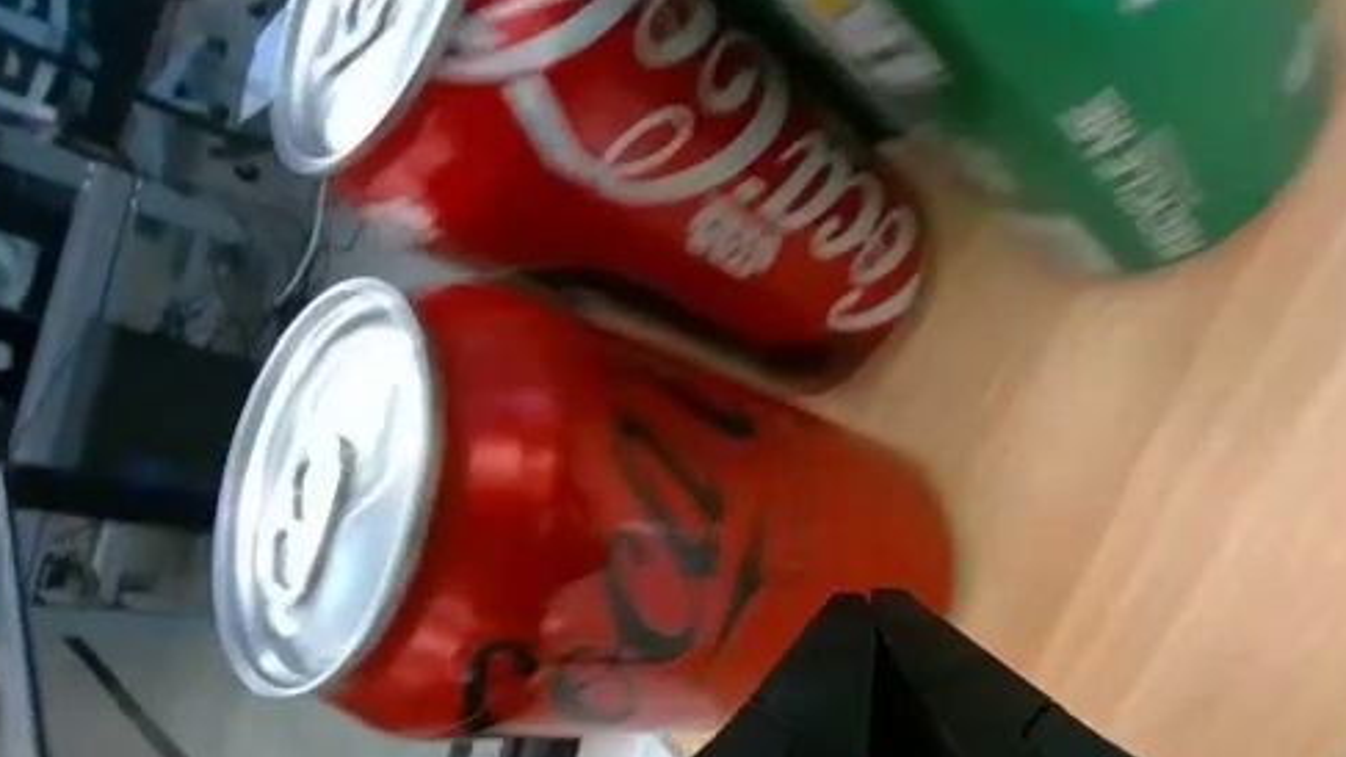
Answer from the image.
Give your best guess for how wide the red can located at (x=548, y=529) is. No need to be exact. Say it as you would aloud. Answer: two inches
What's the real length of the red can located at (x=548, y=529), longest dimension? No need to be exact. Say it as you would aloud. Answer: five inches
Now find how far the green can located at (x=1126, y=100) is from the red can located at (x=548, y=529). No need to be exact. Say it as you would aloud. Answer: four inches
